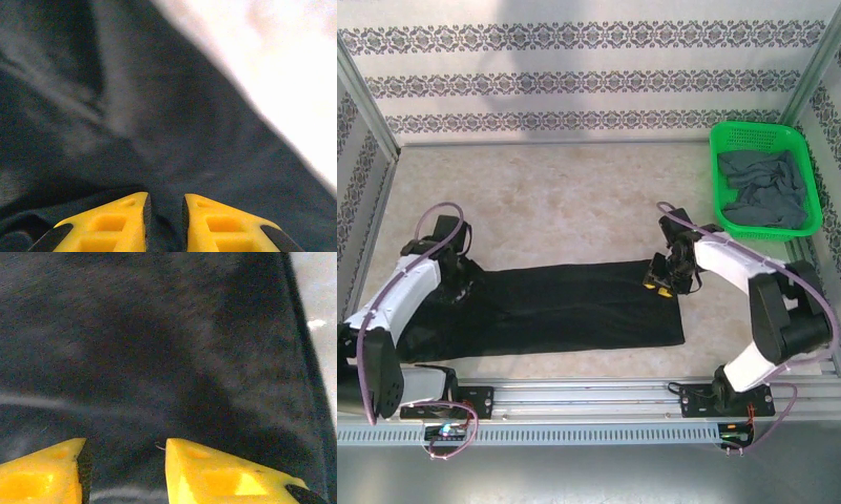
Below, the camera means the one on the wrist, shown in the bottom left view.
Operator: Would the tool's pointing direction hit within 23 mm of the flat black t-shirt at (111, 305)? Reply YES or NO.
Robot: NO
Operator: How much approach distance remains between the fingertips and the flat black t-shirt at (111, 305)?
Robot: 0.018 m
